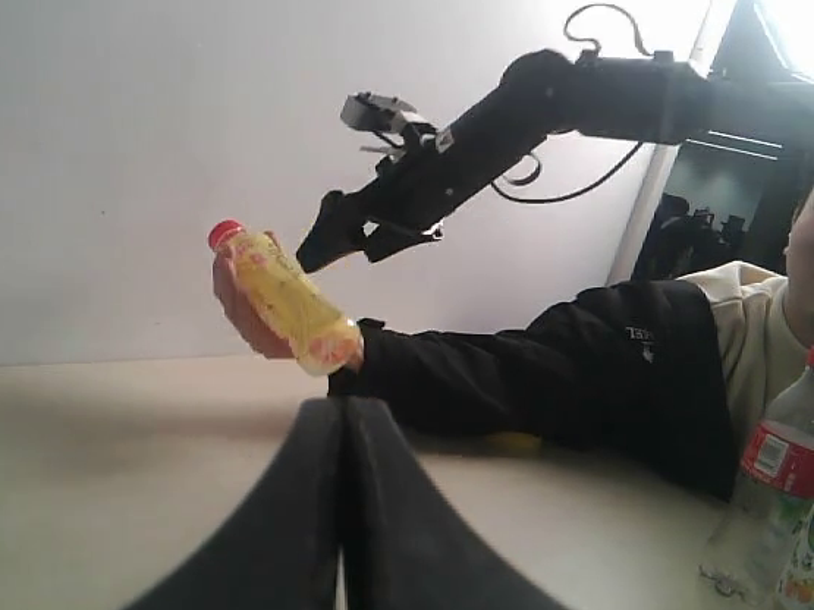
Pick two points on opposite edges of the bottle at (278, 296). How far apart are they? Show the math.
Real size: about 4.8 cm
Edge pixels: (259, 314), (303, 273)
Apparent size = sqrt((303 - 259)^2 + (314 - 273)^2) = 60 px
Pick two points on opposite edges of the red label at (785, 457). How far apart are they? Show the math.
Real size: about 4.0 cm
Edge pixels: (773, 487), (793, 441)
Apparent size = sqrt((793 - 773)^2 + (487 - 441)^2) = 50 px
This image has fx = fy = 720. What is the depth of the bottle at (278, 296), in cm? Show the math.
Depth = focal length * real size / apparent size = 720 * 4.8 / 60 = 57.6 cm
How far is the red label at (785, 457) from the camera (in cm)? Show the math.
Depth = focal length * real size / apparent size = 720 * 4.0 / 50 = 57.6 cm
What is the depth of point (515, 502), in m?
0.683
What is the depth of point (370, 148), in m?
0.856
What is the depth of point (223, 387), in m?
0.799
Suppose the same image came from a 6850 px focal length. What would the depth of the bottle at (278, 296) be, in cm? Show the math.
Depth = focal length * real size / apparent size = 6850 * 4.8 / 60 = 548.0 cm
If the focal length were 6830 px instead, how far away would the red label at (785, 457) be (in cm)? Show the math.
Depth = focal length * real size / apparent size = 6830 * 4.0 / 50 = 546.4 cm
